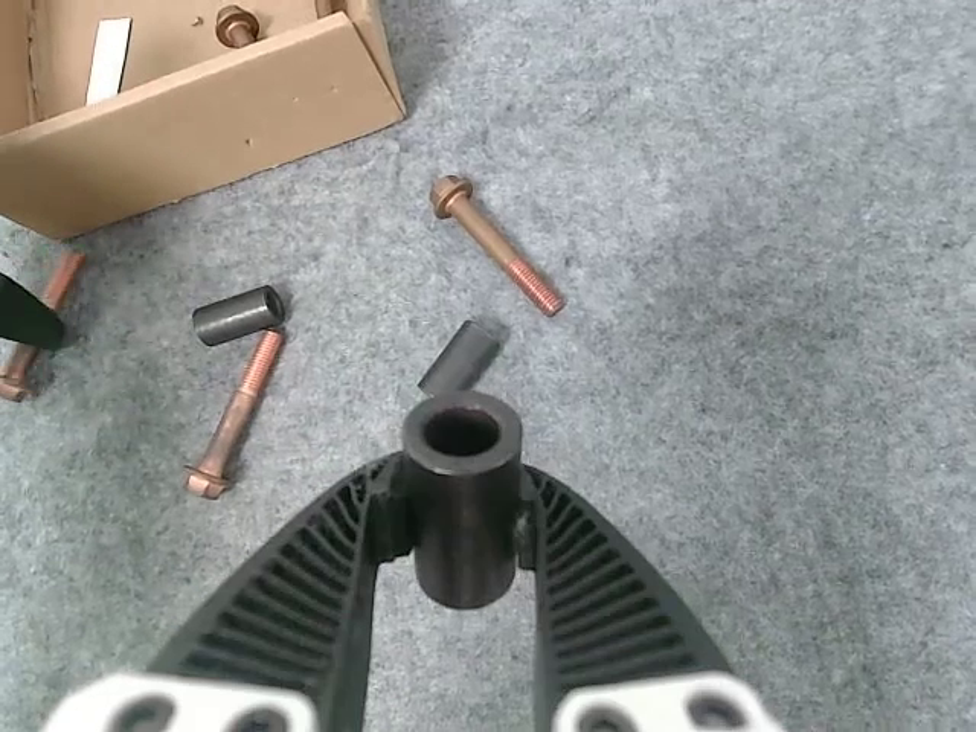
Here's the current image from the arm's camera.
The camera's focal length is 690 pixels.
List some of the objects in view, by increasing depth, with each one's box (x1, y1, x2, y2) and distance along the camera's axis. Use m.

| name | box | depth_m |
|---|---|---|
| cardboard box | [0, 0, 404, 238] | 0.276 |
| copper bolt | [186, 331, 284, 499] | 0.280 |
| copper bolt | [430, 175, 564, 317] | 0.292 |
| copper bolt | [215, 5, 259, 49] | 0.331 |
| white strip | [87, 18, 131, 105] | 0.357 |

